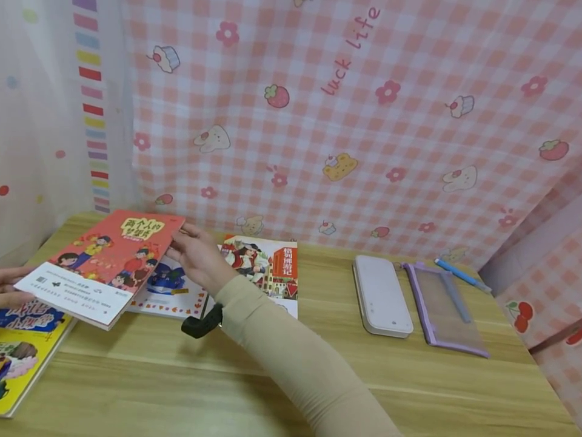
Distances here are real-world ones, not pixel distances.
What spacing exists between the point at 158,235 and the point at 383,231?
0.50 metres

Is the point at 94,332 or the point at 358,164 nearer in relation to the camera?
the point at 94,332

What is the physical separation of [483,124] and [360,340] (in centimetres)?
49.0

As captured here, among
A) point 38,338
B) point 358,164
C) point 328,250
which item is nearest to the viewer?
point 38,338

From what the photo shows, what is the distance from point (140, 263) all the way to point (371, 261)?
48.3cm

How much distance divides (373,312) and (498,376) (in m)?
0.24

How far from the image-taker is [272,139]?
588 millimetres

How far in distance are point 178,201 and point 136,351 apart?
13.83 inches

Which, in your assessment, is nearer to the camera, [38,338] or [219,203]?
[38,338]

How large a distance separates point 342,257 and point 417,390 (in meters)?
0.33

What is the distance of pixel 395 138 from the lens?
22.84 inches

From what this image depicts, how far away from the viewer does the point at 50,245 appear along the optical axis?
0.60 metres

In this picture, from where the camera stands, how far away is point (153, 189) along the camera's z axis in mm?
616

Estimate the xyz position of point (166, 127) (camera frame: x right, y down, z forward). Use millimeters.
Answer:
(-221, -180, 524)

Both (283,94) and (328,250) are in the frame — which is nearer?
(283,94)

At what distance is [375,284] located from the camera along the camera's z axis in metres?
0.65

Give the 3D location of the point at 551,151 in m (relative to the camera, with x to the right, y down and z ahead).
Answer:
(0.464, -0.133, 0.583)

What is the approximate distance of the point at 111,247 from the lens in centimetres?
50.8

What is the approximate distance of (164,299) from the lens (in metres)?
0.54

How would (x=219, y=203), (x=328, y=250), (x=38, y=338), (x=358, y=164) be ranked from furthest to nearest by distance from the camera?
(x=328, y=250) > (x=219, y=203) > (x=358, y=164) > (x=38, y=338)

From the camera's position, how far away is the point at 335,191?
656mm

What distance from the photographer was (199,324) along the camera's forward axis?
429mm

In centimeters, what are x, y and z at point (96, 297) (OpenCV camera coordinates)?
(-29.0, 13.2, 43.2)
